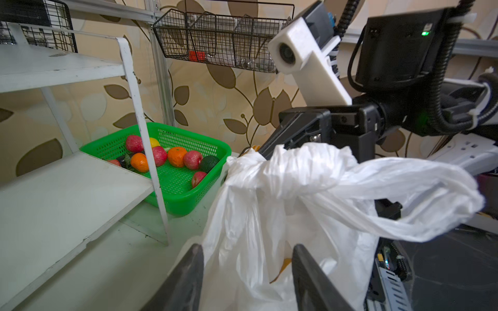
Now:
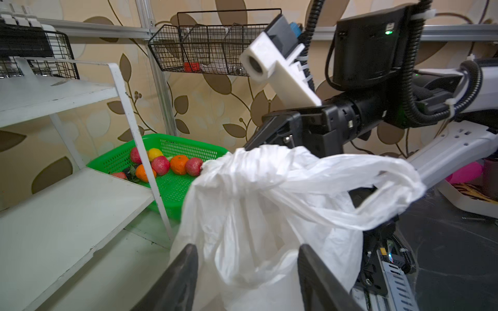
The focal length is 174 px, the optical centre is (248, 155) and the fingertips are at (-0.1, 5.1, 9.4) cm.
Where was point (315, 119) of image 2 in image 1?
[346, 119]
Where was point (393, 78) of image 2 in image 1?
[420, 82]
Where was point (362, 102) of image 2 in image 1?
[387, 105]
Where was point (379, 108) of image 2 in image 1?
[400, 113]
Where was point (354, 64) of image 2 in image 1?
[383, 65]
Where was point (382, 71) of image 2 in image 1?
[412, 74]
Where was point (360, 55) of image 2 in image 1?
[393, 52]
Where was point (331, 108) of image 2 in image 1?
[367, 108]
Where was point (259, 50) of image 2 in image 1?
[296, 37]
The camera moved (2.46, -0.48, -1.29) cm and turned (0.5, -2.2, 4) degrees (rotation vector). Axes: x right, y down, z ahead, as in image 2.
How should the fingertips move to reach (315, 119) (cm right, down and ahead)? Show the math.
Match in image 1: (346, 119)
Lens distortion: small
With the camera's turn undone = (346, 119) rotated by (-0.5, 2.2, -4) degrees = (352, 113)
Parallax in x = 352 - 315 = 37 px
Pixels from centre = 352 - 248 = 104 px
Depth = (focal length * move right - pixels from centre * move ahead) / parallax = (174 * 2.46 - 104 * (-1.29)) / 37 = (428.04 - (-134.16)) / 37 = 562.2 / 37 = 15.2 cm
Right of the camera ~ 5.8 cm
Down from the camera ~ -2.9 cm
Offset = (right, down, depth) - fingertips = (5.8, -2.9, 15.2) - (-0.1, 5.1, 9.4) = (5.9, -8.0, 5.8) cm
Between the fingers? no
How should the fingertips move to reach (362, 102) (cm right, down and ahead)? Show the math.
Match in image 1: (387, 105)
Lens distortion: small
With the camera's turn undone = (387, 105) rotated by (-0.5, 2.2, -4) degrees = (394, 95)
Parallax in x = 394 - 362 = 32 px
Pixels from centre = 394 - 248 = 146 px
Depth = (focal length * move right - pixels from centre * move ahead) / parallax = (174 * 2.46 - 146 * (-1.29)) / 32 = (428.04 - (-188.34)) / 32 = 616.38 / 32 = 19.3 cm
Right of the camera ~ 12.7 cm
Down from the camera ~ -5.4 cm
Offset = (right, down, depth) - fingertips = (12.7, -5.4, 19.3) - (-0.1, 5.1, 9.4) = (12.8, -10.5, 9.9) cm
Between the fingers? no
